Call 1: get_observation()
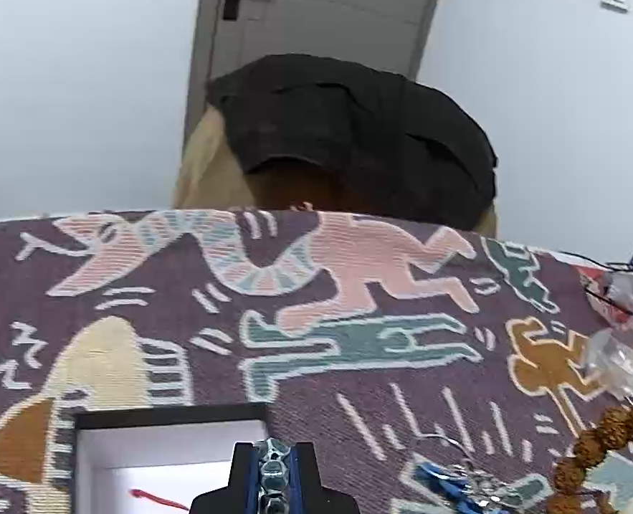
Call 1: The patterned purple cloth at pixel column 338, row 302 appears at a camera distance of 40.9 centimeters.
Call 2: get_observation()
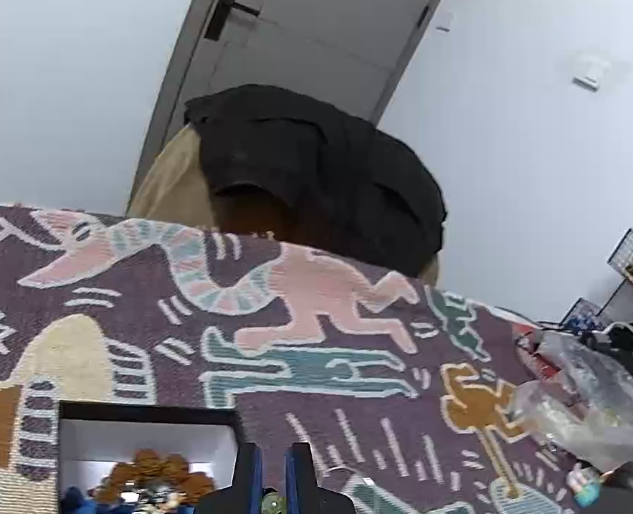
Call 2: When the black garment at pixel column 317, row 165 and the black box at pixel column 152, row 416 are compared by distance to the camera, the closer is the black box.
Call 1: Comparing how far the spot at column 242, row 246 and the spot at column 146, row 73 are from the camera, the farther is the spot at column 146, row 73.
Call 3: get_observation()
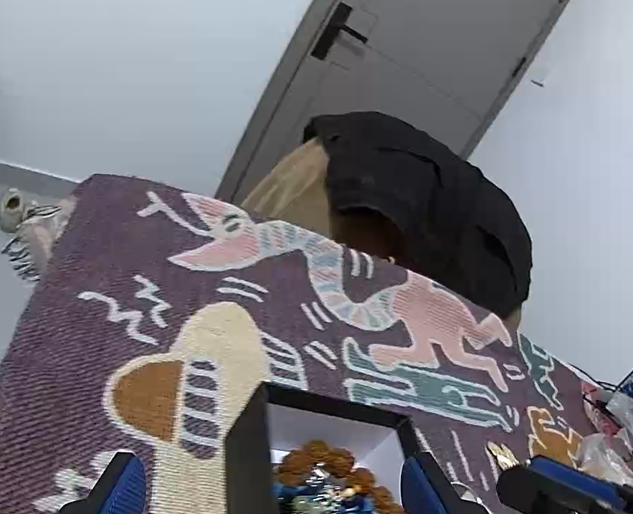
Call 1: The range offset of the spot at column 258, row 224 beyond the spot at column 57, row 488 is 24.6 centimeters.
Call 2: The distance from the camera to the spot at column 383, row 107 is 182.9 centimeters.
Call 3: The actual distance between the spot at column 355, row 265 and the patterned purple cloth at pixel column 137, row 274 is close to 24.4 centimeters.
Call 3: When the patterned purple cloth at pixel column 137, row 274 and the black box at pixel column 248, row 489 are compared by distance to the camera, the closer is the black box.
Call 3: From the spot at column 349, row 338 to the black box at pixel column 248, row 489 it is 23.2 centimeters.
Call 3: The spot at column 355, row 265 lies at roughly 49.1 centimeters from the camera.
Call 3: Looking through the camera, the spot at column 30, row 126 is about 140.5 centimeters away.
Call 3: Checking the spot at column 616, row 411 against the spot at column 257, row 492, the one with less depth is the spot at column 257, row 492.
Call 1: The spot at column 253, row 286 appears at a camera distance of 40.1 centimeters.
